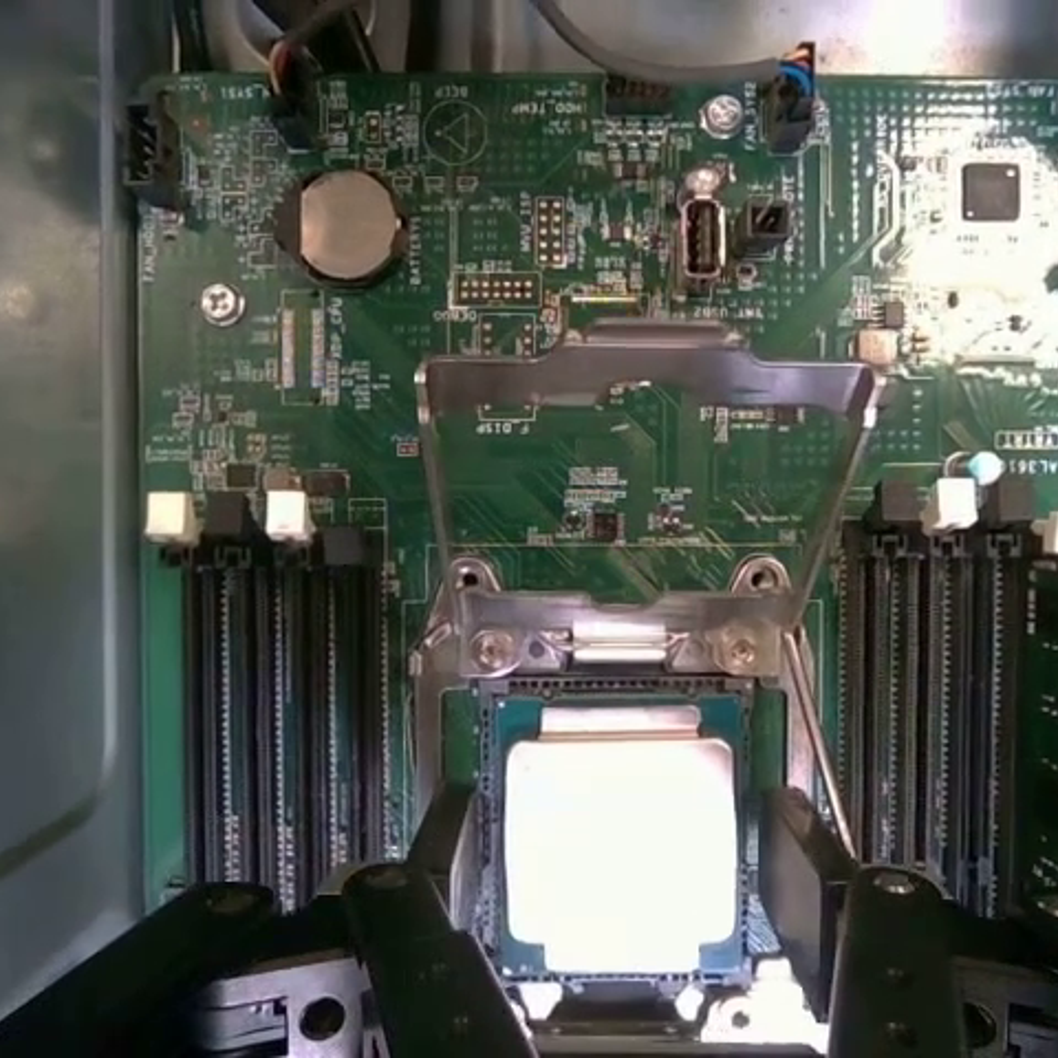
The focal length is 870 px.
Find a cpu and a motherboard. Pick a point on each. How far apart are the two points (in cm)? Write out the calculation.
Cpu: at (620, 862), depth ≈ 16.1 cm
Motherboard: at (514, 245), depth ≈ 16.6 cm
Difference in the image plane ≈ 11.8 cm
Depth difference = 16.6 − 16.1 = 0.5 cm
Straight-line distance = √(difference in the image plane² + depth difference²) = √(11.8² + 0.5²) = 11.8 cm
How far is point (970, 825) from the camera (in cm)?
16.5
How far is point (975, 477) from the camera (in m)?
0.160
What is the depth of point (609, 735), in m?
0.161
